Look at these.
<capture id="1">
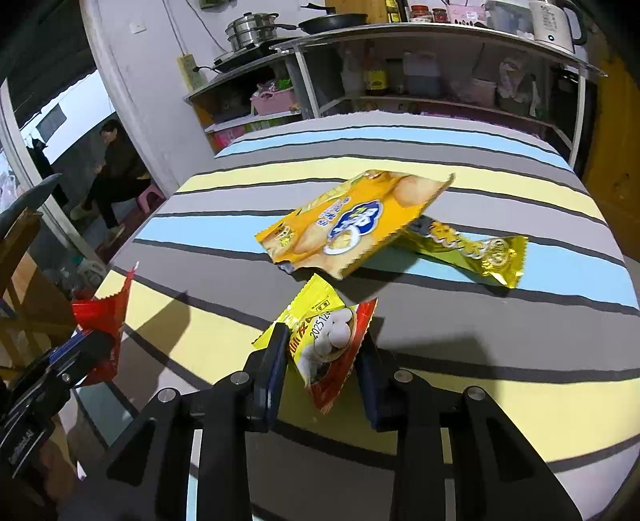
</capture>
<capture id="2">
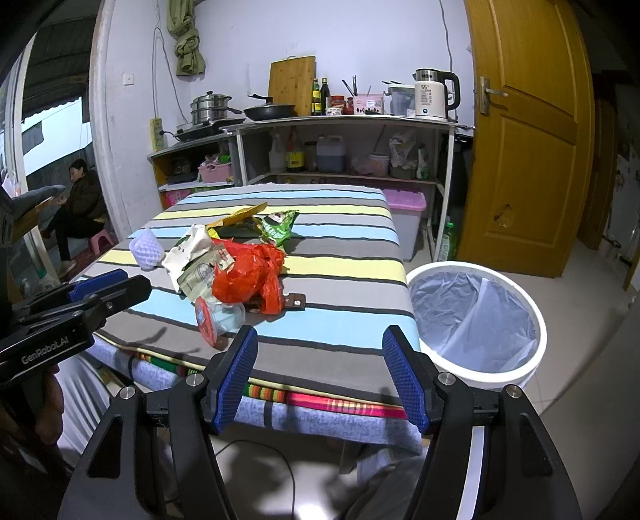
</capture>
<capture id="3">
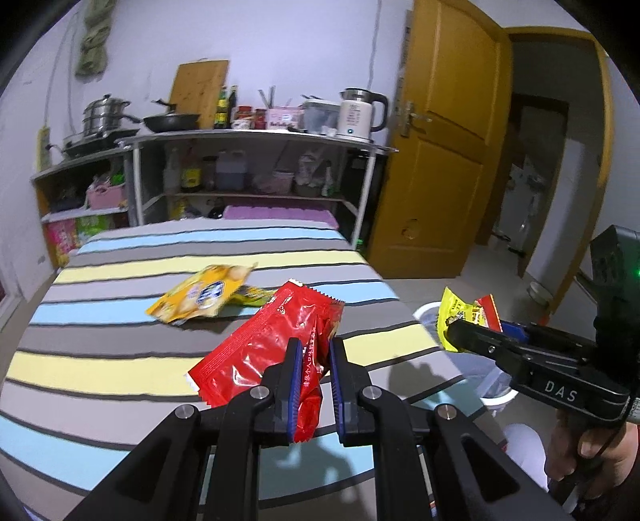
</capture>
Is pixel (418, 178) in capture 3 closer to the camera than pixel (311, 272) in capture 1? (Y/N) N.
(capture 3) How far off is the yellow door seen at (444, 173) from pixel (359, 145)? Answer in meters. 0.556 m.
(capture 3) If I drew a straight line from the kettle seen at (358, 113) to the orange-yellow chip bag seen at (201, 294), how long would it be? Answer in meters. 0.917 m.
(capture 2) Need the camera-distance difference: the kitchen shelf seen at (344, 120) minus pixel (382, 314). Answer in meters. 0.685 m.
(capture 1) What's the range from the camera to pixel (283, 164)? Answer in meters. 0.283 m.
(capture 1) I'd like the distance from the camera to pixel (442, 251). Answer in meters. 0.132 m.
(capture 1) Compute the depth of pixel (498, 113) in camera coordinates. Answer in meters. 0.658 m.
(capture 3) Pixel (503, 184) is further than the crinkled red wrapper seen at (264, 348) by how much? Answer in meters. 2.025 m.
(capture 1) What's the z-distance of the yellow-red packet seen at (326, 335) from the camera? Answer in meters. 0.102 m.
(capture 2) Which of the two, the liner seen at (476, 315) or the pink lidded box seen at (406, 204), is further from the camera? The pink lidded box.
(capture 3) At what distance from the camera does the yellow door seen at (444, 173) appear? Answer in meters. 1.103 m.
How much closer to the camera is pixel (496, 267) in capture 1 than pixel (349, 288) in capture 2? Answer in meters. 0.167 m.
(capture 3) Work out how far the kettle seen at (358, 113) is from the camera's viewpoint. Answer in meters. 0.799 m.
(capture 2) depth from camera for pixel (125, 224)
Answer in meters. 1.202 m.
